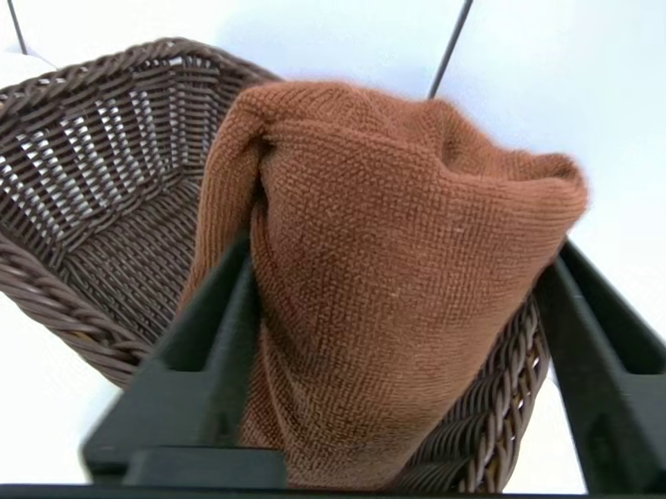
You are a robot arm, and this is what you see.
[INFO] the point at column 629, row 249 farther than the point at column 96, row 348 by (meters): 0.076
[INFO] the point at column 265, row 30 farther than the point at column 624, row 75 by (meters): 0.093
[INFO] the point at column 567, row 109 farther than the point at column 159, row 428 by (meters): 0.151
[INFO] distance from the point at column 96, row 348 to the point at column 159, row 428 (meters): 0.113
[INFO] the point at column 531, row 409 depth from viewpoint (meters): 0.178
